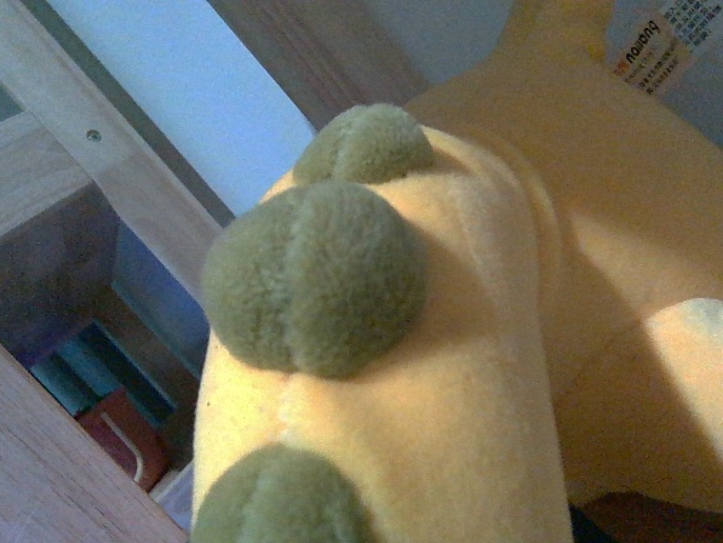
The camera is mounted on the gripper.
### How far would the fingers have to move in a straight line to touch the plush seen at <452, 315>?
approx. 0.044m

